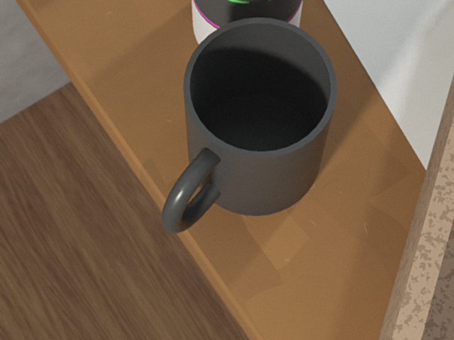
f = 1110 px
Operator: Estimate the distance from the camera to the mug at pixel (255, 110). In inches, please. Tell me briefly.
Robot: It's about 23.7 inches away.
Operator: Estimate the distance from the camera to the surface at (440, 244). In inches, please. Tell me briefly.
Robot: Around 19.7 inches.
Operator: At what distance from the camera does the surface at (242, 71) appear, in inches? Tell me briefly.
Robot: It's roughly 22.7 inches from the lens.
Operator: The surface at (427, 324) is how far from the camera, in inches? Tell me briefly.
Robot: Looks like 22.1 inches.
